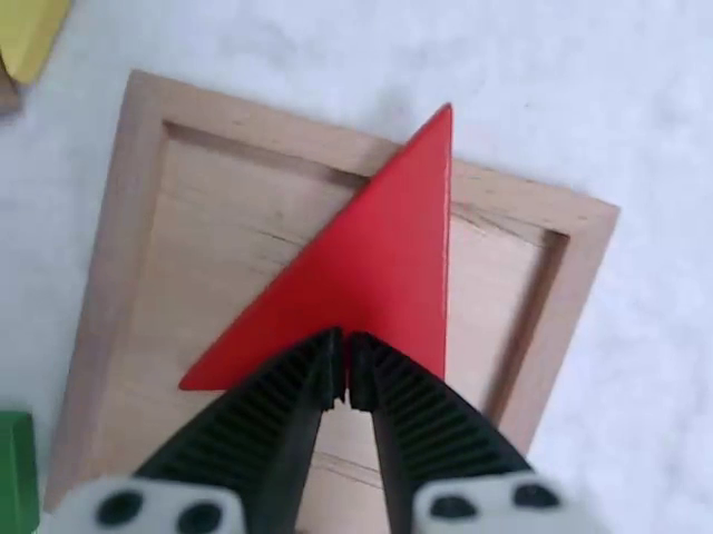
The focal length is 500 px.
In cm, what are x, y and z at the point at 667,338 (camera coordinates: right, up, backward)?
(7.8, -1.9, -13.2)

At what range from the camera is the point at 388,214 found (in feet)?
0.39

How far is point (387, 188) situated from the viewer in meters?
0.12

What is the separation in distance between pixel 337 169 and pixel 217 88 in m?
0.03

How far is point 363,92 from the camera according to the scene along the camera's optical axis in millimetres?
121

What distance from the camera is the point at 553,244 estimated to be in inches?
4.98

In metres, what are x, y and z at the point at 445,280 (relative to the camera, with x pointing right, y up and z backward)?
(0.019, -0.003, -0.124)

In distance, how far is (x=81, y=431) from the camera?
141mm

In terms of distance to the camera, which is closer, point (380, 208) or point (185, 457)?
point (185, 457)

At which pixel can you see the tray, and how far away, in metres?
(139, 168), 0.125 metres

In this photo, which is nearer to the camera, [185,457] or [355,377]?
[185,457]

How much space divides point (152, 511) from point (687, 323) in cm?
13.0

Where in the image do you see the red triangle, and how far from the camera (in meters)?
[368, 256], 0.123 meters

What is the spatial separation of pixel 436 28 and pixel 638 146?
0.186 ft

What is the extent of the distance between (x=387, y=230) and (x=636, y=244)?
64 mm

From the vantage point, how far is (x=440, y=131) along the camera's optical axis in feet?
0.37

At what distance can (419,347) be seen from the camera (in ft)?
0.42

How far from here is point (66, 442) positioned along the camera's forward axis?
0.465 ft

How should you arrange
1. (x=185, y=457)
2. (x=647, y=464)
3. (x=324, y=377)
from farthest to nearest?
(x=647, y=464) → (x=324, y=377) → (x=185, y=457)
